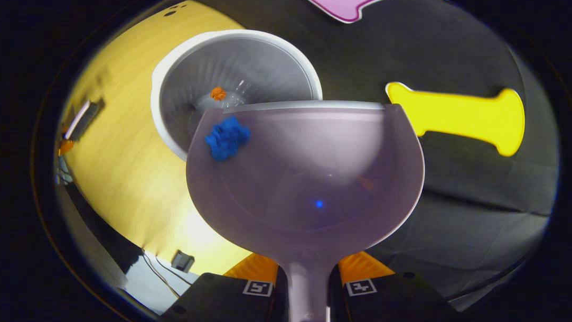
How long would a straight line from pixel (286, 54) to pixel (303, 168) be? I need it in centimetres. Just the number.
21.1
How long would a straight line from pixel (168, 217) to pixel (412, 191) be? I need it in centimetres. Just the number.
46.4
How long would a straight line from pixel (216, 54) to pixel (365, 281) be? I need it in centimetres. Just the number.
34.5
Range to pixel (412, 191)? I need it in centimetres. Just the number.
10.5
